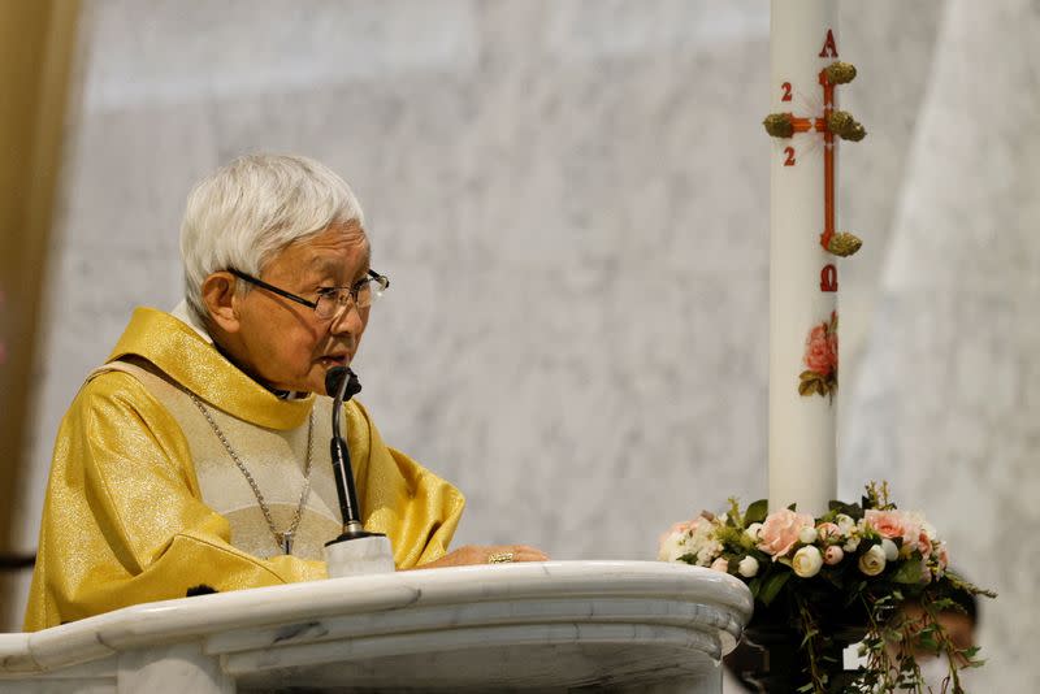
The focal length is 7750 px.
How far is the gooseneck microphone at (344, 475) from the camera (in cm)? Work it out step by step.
Opposite edges: (343, 366), (350, 538)
True size across the view ≈ 17.2 cm
Size in pixels = √((350 − 343)² + (538 − 366)²) = 172 px
Distance = focal length × true size ÷ size in pixels = 7750 × 17.2 ÷ 172 = 775.0 cm
